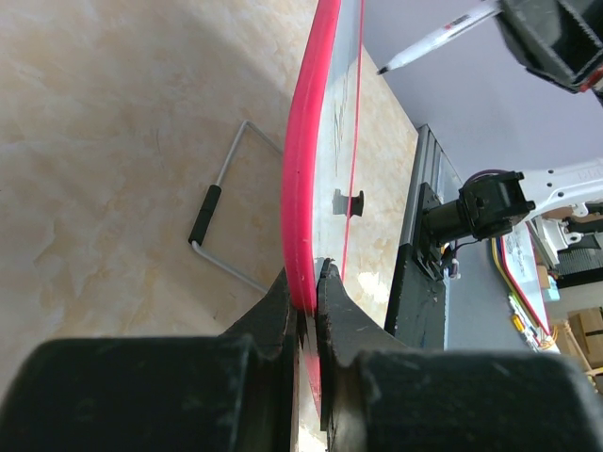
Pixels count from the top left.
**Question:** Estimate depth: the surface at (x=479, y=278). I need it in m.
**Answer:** 0.747m

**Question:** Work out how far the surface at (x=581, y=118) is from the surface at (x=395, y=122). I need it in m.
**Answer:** 0.381m

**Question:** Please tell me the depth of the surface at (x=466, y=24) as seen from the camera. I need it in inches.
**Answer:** 8.5in

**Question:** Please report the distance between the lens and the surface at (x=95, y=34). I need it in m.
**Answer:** 0.253m

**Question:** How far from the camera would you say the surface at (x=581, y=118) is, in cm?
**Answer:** 71.1cm

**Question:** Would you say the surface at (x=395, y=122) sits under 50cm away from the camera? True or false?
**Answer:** false

